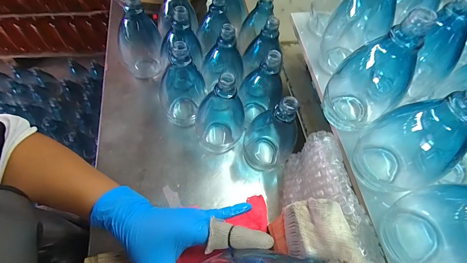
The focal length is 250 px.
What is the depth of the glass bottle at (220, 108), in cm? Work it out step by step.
Endpoints: (222, 73), (222, 153)
Actual size ~ 11.6 cm
Size in pixels = 153 - 73 = 80 px
Depth = focal length * actual size / size in pixels = 250 * 11.6 / 80 = 36.2 cm
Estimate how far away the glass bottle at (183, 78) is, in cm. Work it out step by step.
Endpoints: (188, 49), (167, 116)
Actual size ~ 10.8 cm
Size in pixels = sqrt((188 - 167)**2 + (116 - 49)**2) = 70 px
Depth = focal length * actual size / size in pixels = 250 * 10.8 / 70 = 38.6 cm
